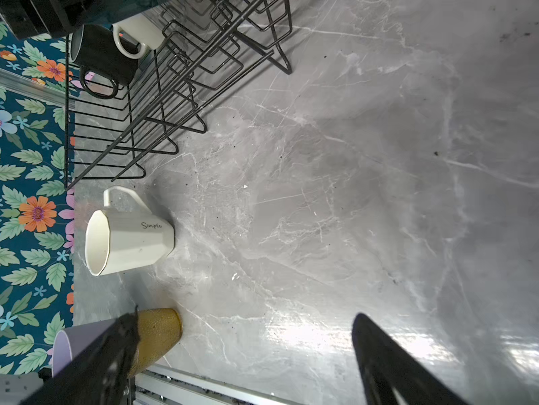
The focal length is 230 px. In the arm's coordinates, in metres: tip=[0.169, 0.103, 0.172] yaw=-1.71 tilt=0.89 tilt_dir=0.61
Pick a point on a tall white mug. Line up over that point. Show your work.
Tall white mug: at (128, 239)
Spot straight below the gripper: (347, 269)
Offset right in the picture ~ -0.255 m
Offset up in the picture ~ 0.024 m
Picture right, in the arm's axes = (cos(yaw), sin(yaw)) = (cos(-1.71), sin(-1.71)) = (-0.139, -0.990)
Picture up, in the arm's axes = (-sin(yaw), cos(yaw)) = (0.990, -0.139)
Move = offset right * picture right + offset up * picture up = -0.255 * (-0.139, -0.990) + 0.024 * (0.990, -0.139) = (0.059, 0.249) m
New position = tip + move = (0.169, 0.103) + (0.059, 0.249) = (0.228, 0.352) m
Length of the move = sqrt(0.059**2 + 0.249**2) = 0.256 m
Lined up before the move (within 0.02 m)? 0.256 >= 0.02, so no
